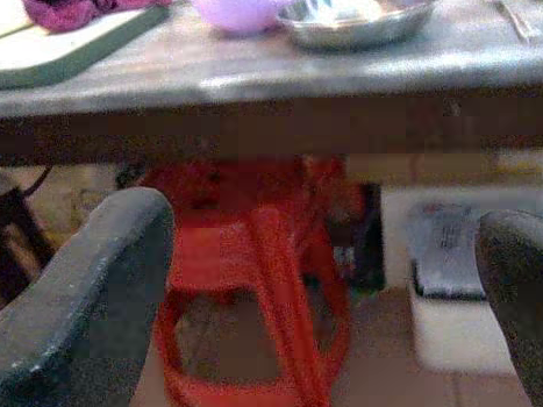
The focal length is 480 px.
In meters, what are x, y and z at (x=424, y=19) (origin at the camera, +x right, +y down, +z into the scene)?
(0.134, -0.161, 0.401)

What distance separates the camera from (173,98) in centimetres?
42.3

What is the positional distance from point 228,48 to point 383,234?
65.2 cm

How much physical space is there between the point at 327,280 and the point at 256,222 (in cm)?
34.9

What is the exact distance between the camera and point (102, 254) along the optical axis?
74 millimetres

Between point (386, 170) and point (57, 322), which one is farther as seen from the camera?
point (386, 170)

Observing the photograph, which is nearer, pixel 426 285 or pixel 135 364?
pixel 135 364

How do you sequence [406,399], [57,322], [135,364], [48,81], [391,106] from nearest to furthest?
[57,322]
[135,364]
[391,106]
[48,81]
[406,399]

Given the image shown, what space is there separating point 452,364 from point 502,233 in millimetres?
944

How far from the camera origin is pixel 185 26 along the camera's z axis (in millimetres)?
622

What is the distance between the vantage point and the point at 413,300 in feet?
2.778

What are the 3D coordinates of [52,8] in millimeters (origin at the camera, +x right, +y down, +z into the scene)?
(-270, -241, 590)

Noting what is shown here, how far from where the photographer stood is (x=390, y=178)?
0.966 metres

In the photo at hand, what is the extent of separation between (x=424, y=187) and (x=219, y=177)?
1.383ft

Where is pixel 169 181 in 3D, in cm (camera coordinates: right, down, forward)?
(-16.9, -3.6, 79.4)

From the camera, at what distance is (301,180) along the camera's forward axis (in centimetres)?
74.5

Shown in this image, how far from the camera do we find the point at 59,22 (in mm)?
586

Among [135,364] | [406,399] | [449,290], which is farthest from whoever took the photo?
[406,399]

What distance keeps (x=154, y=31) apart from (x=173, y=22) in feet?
0.142

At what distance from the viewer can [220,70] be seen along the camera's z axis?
0.432 metres

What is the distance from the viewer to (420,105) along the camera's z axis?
382 mm

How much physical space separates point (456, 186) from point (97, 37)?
695 mm
